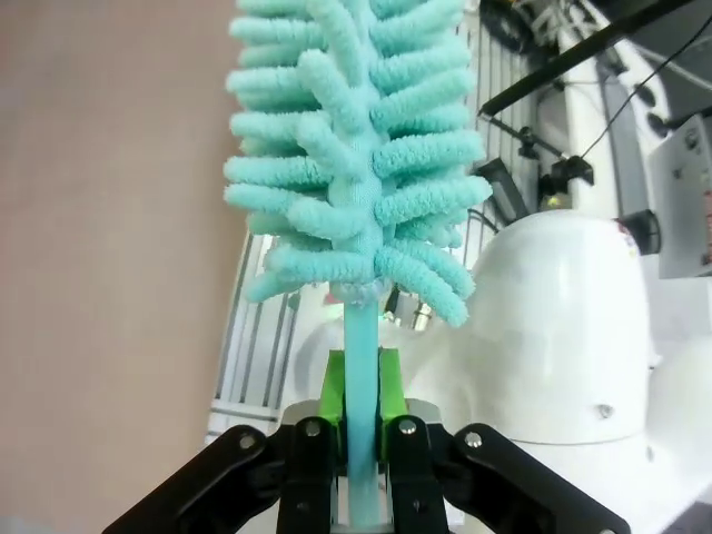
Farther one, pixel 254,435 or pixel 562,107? Pixel 562,107.
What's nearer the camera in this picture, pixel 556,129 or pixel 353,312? Pixel 353,312.
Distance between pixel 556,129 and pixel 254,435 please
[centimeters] 83.7 cm.
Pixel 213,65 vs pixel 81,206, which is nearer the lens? Pixel 81,206.
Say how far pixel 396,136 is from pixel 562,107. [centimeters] 80.4 cm.
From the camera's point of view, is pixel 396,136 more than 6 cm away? Yes.
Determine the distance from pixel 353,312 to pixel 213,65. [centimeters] 36.0 cm.
